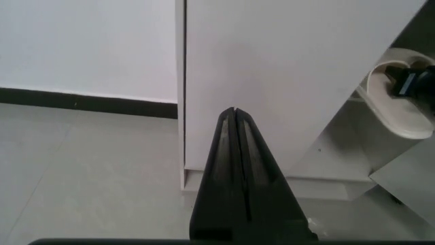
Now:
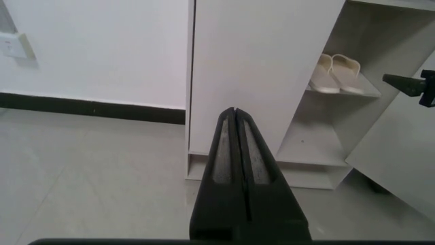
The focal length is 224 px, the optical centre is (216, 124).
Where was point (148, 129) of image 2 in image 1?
[139, 126]
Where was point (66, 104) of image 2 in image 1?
[42, 96]
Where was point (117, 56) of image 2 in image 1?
[94, 40]
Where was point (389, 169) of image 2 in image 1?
[432, 199]
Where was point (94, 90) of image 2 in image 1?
[71, 80]
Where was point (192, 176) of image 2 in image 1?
[189, 187]
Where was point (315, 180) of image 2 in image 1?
[330, 190]
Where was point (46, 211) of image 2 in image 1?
[19, 231]
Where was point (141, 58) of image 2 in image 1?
[124, 43]
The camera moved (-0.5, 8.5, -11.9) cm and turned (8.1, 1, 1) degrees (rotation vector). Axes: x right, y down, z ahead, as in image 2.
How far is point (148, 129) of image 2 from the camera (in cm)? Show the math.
In image 1: (139, 126)
Lens distortion: small
With the camera's turn undone = (139, 126) rotated by (-8.1, -1, -1) degrees = (134, 159)
Shift in y = 159 − 129 = 30 px
Pixels from centre = 159 − 124 = 35 px
Depth = (focal length × move down − pixels from centre × move ahead) / shift = (224 × 8.5 − 35 × (-11.9)) / 30 = (1904 − (-416.5)) / 30 = 2320.5 / 30 = 77.3 cm
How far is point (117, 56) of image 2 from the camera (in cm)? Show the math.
In image 1: (94, 40)
Lens distortion: small
With the camera's turn undone = (94, 40) rotated by (-8.1, -1, -1) degrees = (93, 76)
Shift in x = 93 − 117 = -24 px
Pixels from centre = 93 − 216 = -123 px
Depth = (focal length × move right − pixels from centre × move ahead) / shift = (224 × (-0.5) − (-123) × (-11.9)) / (-24) = (-112 − 1463.7) / (-24) = -1575.7 / (-24) = 65.7 cm
